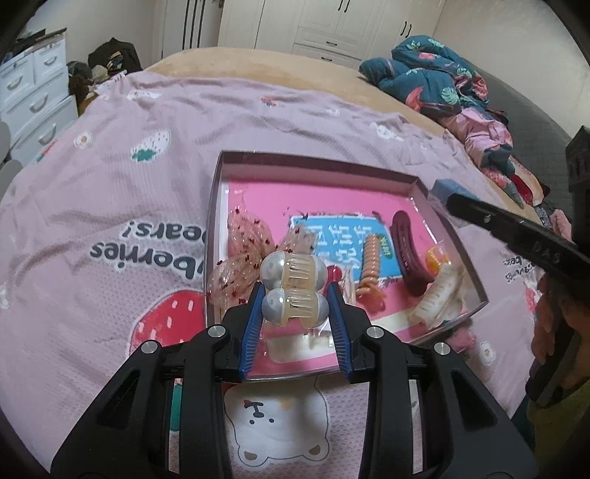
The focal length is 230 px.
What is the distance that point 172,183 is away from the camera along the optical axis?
8.85 inches

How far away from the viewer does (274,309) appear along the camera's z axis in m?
0.11

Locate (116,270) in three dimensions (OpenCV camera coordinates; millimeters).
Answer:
(-160, 32, 157)

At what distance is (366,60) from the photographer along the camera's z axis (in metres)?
1.02

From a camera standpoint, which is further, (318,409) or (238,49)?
(238,49)

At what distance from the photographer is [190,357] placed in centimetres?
6.3

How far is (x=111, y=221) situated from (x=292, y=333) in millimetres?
210

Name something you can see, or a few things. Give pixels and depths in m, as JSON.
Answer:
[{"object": "shallow pink-floored tray", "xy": [321, 164], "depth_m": 0.280}]

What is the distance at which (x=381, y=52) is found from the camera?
1.86 metres

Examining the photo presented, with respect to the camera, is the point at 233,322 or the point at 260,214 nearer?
the point at 233,322

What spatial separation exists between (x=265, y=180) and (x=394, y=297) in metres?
0.20

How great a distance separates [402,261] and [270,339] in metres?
0.17

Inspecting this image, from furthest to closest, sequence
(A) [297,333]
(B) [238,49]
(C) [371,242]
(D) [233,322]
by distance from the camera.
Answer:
(B) [238,49]
(C) [371,242]
(A) [297,333]
(D) [233,322]

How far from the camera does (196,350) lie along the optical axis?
0.07m

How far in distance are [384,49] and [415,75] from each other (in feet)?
5.58

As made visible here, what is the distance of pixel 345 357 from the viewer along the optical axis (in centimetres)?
7.1

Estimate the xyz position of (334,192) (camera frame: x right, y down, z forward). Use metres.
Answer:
(0.053, -0.056, 0.295)

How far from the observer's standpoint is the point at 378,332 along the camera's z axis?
7.6 centimetres
